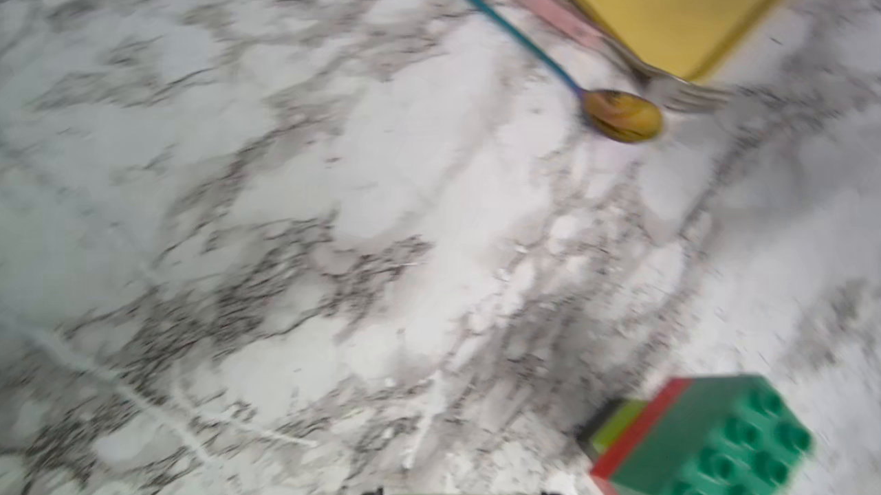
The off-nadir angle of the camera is 18 degrees.
